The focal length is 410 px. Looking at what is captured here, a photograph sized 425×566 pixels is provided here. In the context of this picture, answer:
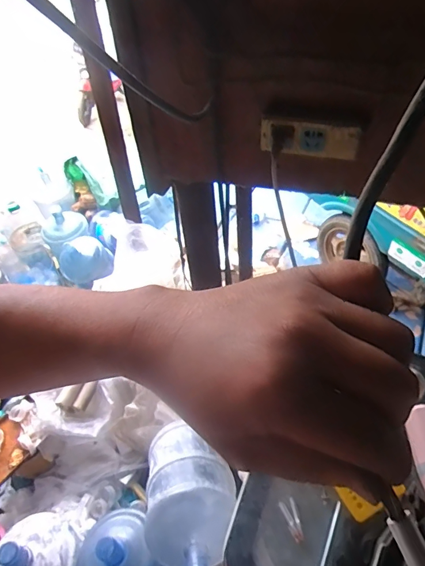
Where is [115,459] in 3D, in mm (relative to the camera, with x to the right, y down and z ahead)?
(-370, 675, 1569)

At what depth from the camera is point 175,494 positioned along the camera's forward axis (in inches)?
40.90

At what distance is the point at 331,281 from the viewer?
0.177 meters

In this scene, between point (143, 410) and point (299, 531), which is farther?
point (143, 410)

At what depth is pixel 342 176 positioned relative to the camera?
58.8 cm

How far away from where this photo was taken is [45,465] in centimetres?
156.8

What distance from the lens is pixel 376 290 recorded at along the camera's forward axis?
0.174 meters

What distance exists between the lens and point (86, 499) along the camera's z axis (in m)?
1.509

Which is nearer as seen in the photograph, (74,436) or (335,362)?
(335,362)

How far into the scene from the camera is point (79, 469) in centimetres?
155.9

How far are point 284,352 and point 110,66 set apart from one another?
246 mm

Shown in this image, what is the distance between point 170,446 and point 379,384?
1166 millimetres

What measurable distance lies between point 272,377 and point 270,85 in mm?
479

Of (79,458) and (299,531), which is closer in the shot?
(299,531)

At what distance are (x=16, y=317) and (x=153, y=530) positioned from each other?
98.9 cm

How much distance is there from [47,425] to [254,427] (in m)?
1.548

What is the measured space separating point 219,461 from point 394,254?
3.790 feet

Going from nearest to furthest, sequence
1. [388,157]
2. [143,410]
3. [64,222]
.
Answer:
[388,157] → [143,410] → [64,222]

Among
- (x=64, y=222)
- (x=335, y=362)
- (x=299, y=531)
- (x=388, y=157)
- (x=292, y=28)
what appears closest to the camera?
(x=335, y=362)

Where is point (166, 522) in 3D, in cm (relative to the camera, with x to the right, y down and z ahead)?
(-11.7, 60.5, 103.7)

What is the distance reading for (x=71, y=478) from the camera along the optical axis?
5.055 feet

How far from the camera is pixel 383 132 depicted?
531 millimetres

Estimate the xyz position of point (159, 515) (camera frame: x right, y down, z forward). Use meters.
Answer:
(-0.133, 0.586, 1.035)
